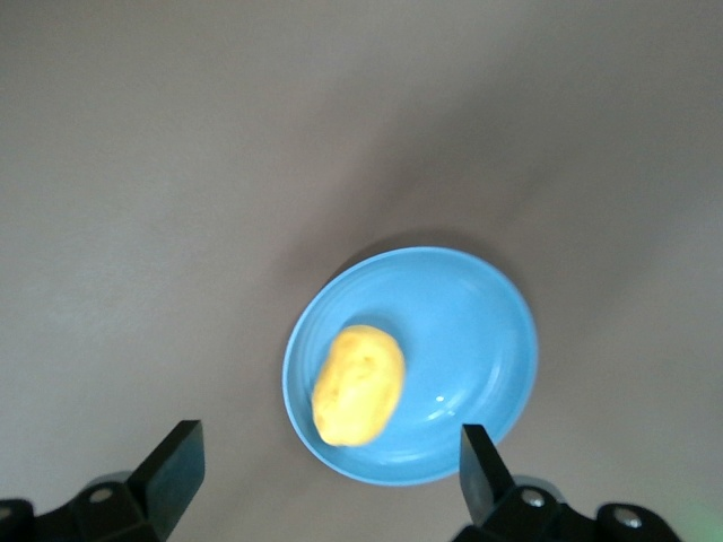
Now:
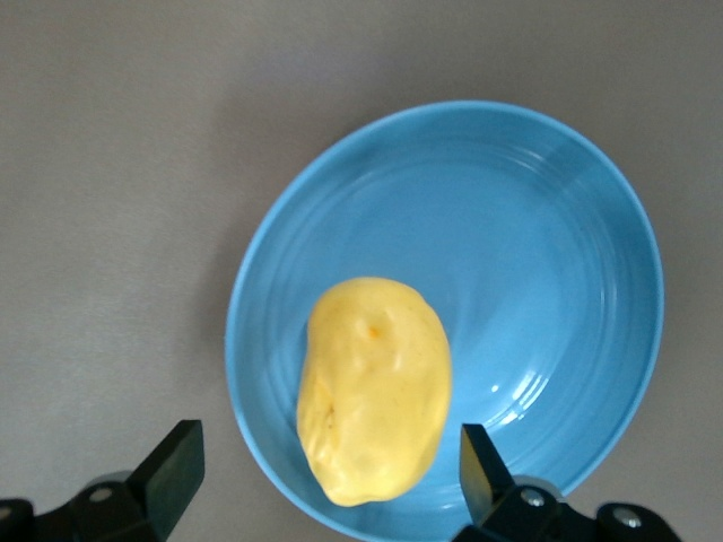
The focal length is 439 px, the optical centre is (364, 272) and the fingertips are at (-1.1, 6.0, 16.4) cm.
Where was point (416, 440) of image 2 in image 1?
[375, 417]
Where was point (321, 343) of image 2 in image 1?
[338, 357]
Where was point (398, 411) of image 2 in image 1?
[370, 401]
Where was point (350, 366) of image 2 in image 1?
[351, 372]
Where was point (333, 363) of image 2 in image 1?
[343, 369]
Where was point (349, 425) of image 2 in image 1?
[344, 401]
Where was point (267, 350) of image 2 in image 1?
[305, 346]
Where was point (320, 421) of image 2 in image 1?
[329, 396]
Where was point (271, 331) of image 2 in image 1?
[311, 336]
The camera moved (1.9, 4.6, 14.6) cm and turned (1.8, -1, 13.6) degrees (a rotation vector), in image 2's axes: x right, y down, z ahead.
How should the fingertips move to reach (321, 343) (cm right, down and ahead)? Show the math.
In image 1: (338, 357)
Lens distortion: small
Corrected for the turn = (338, 357) rotated by (-1.8, 1, -13.6) degrees = (368, 374)
Shift in x = 368 − 321 = 47 px
Pixels from centre = 368 − 364 = 4 px
Depth = (focal length × move right − pixels from centre × move ahead) ÷ shift = (439 × 1.9 − 4 × 14.6) ÷ 47 = (834.1 − 58.4) ÷ 47 = 775.7 ÷ 47 = 16.5 cm
Right of the camera = (x − centre x) × depth ÷ focal length = (321 − 364) × 16.5 ÷ 439 = -1.6 cm
Down from the camera = (y − centre y) × depth ÷ focal length = (343 − 272) × 16.5 ÷ 439 = 2.7 cm
From the fingertips = (right, down, depth) − fingertips = (-1.6, 2.7, 16.5) − (-1.1, 6.0, 16.4) = (-0.5, -3.3, 0.1) cm
Between the fingers? no
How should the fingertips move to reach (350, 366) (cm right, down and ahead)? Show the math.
In image 1: (351, 372)
Lens distortion: small
Corrected for the turn = (351, 372) rotated by (-1.8, 1, -13.6) degrees = (384, 386)
Shift in x = 384 − 350 = 34 px
Pixels from centre = 384 − 364 = 20 px
Depth = (focal length × move right − pixels from centre × move ahead) ÷ shift = (439 × 1.9 − 20 × 14.6) ÷ 34 = (834.1 − 292) ÷ 34 = 542.1 ÷ 34 = 15.9 cm
Right of the camera = (x − centre x) × depth ÷ focal length = (350 − 364) × 15.9 ÷ 439 = -0.5 cm
Down from the camera = (y − centre y) × depth ÷ focal length = (366 − 272) × 15.9 ÷ 439 = 3.4 cm
From the fingertips = (right, down, depth) − fingertips = (-0.5, 3.4, 15.9) − (-1.1, 6.0, 16.4) = (0.6, -2.6, -0.5) cm
Between the fingers? no
